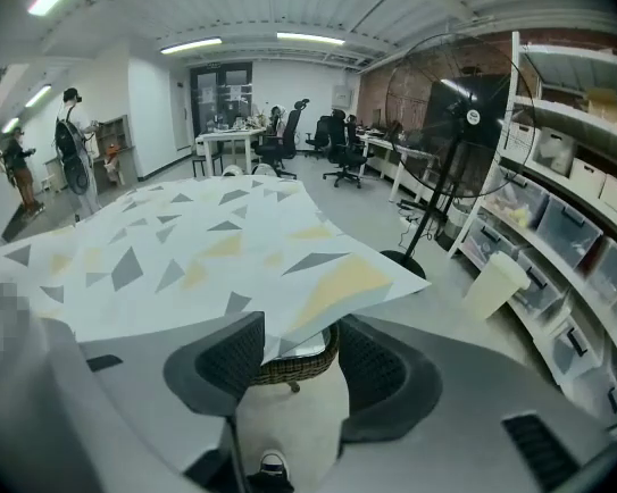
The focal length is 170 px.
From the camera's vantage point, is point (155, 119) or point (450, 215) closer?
point (450, 215)

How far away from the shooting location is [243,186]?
555mm

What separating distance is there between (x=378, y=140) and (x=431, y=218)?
5.395ft

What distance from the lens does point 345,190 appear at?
8.508 feet

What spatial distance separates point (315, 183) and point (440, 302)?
7.738 feet

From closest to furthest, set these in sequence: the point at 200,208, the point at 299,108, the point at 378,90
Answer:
the point at 200,208, the point at 299,108, the point at 378,90

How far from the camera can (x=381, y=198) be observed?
249.3 cm

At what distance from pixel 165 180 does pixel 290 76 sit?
173.04 inches

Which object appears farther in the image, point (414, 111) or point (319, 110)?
point (319, 110)

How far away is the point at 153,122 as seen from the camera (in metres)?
2.409

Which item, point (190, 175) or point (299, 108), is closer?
point (299, 108)

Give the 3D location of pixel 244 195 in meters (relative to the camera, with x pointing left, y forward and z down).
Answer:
(0.194, 0.492, -0.153)

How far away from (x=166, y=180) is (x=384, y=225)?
12.535ft

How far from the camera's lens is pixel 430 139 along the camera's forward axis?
6.416ft

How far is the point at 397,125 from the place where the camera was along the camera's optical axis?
8.967ft

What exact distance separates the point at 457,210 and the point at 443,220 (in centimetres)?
55.0

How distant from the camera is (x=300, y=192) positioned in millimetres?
540

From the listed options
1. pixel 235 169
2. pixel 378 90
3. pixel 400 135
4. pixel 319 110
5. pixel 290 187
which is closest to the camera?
pixel 290 187

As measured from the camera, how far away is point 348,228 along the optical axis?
172.8 cm

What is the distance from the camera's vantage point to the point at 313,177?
2.958 m

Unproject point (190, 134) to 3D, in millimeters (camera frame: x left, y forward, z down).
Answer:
(3641, 4027, -3415)

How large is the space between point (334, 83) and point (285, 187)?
5638mm

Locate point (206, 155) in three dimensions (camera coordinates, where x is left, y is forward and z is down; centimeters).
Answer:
(124.2, 173.3, -110.1)
